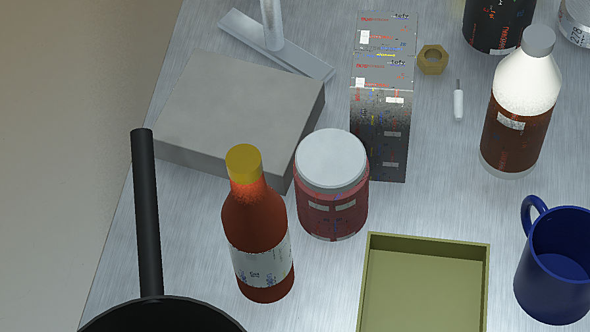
The z-distance from the camera to the box at (236, 114) is 101.8 cm.
The distance from the camera to the point at (149, 70) is 206.7 cm.
From the lens, the point at (265, 165) is about 98.2 cm away.
Along the camera's viewing axis, the bottle at (521, 106) is 89.1 cm out.
Given the mug at (560, 256) and the point at (66, 90), the farther one from the lens is the point at (66, 90).
The depth of the point at (417, 319) is 92.3 cm.
The point at (144, 257) appears at a camera distance of 84.4 cm.
From the lens, the point at (404, 111) is about 89.6 cm away.
